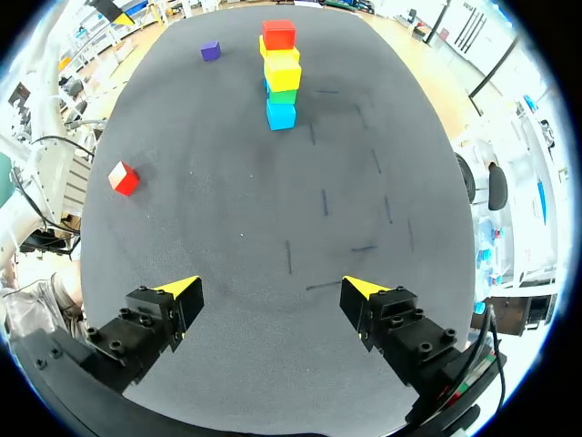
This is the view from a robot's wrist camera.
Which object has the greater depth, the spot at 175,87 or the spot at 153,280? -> The spot at 175,87.
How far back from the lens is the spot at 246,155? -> Approximately 22.1 centimetres.
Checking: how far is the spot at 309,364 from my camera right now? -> Approximately 17.0 centimetres.
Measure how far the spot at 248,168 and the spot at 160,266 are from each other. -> Approximately 15.8 centimetres.
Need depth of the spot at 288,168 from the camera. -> Approximately 21.8 centimetres.
